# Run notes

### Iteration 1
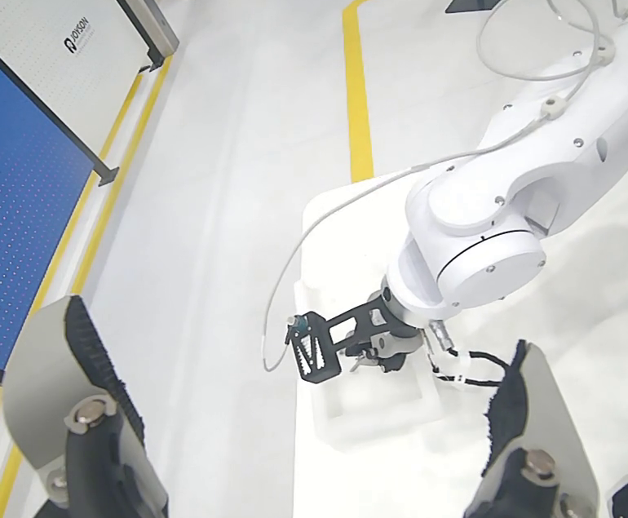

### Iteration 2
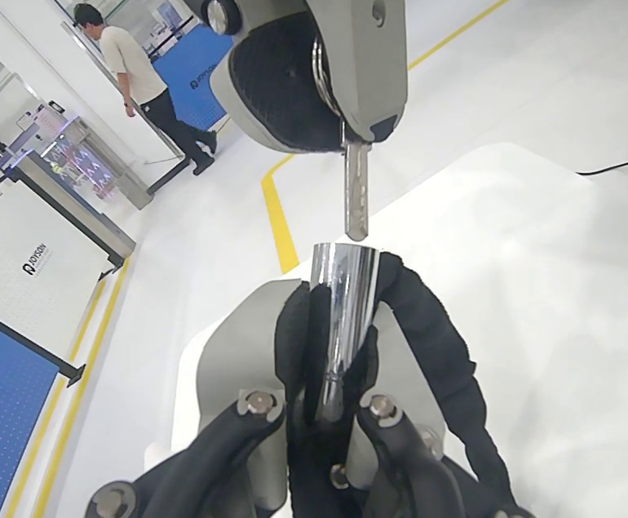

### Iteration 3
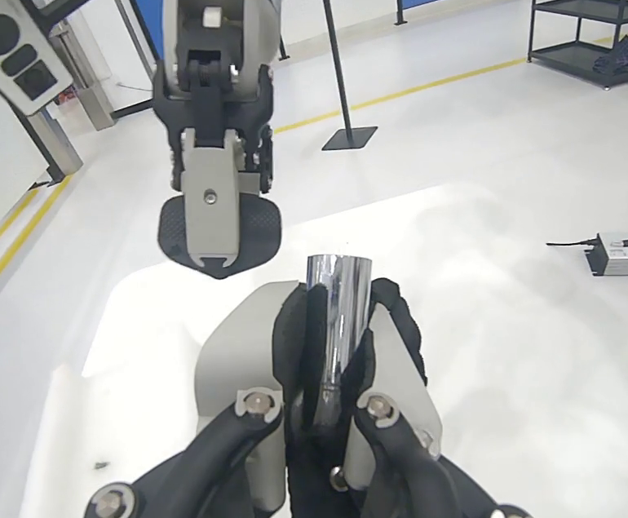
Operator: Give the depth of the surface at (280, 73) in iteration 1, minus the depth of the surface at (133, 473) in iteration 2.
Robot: 1.11 m

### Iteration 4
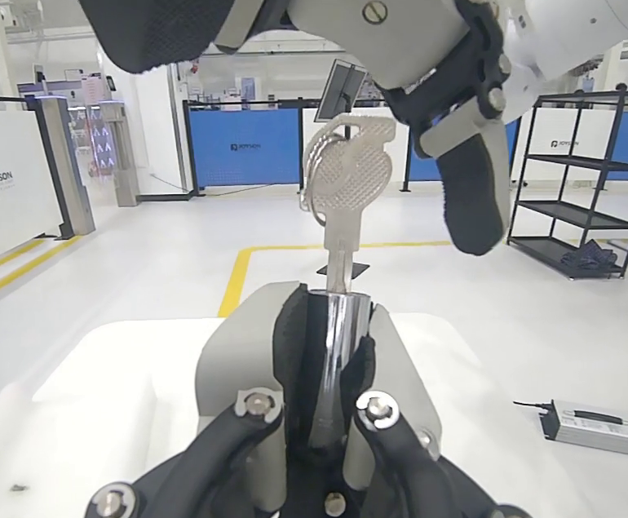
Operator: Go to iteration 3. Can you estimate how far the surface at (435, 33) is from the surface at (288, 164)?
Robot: Approximately 2.56 m
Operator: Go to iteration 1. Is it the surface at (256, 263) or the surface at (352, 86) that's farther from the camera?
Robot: The surface at (352, 86)
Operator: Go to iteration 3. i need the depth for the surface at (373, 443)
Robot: Approximately 0.08 m
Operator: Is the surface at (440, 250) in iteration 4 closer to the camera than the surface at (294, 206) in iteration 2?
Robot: No
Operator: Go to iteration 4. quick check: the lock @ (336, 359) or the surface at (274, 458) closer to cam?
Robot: The surface at (274, 458)
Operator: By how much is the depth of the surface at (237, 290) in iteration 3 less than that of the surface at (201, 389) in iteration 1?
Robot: 0.85 m
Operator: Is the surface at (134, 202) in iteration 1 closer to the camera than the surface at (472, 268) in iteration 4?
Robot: Yes
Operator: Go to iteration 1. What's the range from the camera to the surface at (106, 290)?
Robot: Approximately 1.96 m
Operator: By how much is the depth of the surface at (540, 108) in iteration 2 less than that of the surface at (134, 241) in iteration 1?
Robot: 0.39 m
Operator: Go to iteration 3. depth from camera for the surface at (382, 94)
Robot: Approximately 3.08 m
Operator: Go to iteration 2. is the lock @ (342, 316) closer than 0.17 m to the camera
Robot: Yes
